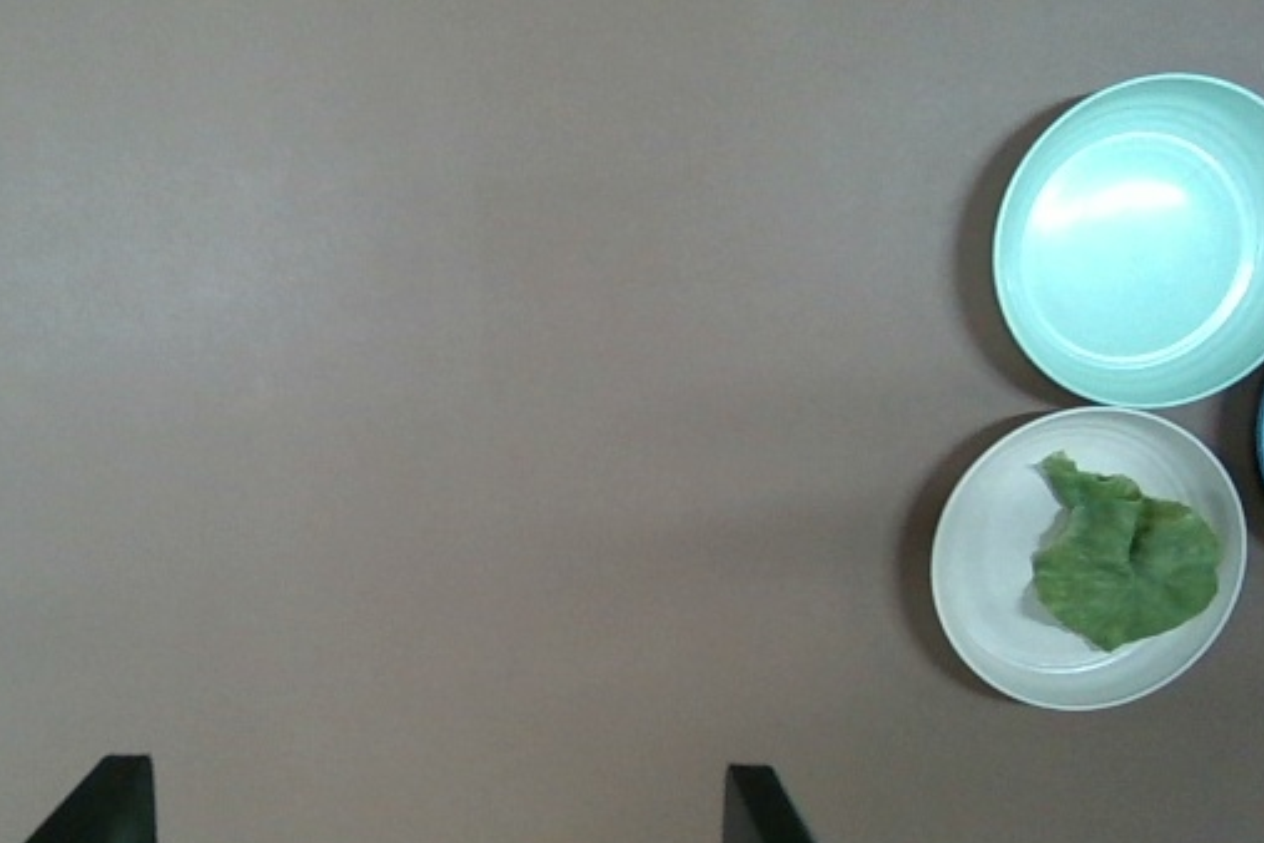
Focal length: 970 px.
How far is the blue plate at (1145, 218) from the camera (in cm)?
58.1
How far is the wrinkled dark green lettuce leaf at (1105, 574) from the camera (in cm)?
61.8
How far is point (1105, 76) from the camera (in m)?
0.587
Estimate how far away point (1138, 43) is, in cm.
58.5
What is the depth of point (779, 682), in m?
0.646
